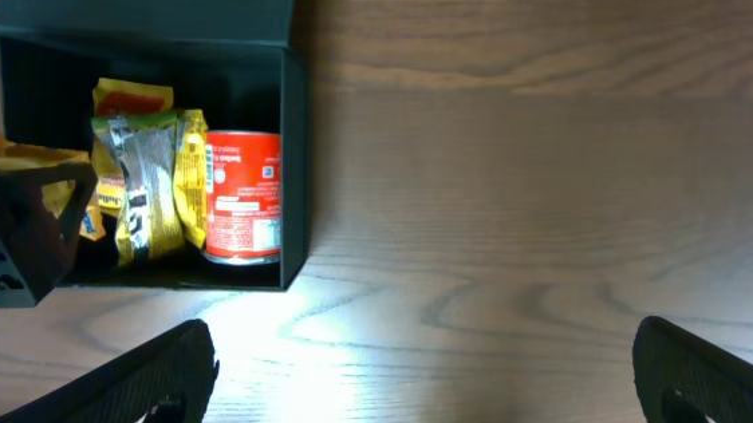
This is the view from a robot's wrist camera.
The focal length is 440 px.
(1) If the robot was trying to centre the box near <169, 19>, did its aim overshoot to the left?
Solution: no
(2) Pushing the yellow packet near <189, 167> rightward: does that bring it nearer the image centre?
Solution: yes
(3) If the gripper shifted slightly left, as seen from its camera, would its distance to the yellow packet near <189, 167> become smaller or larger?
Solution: smaller
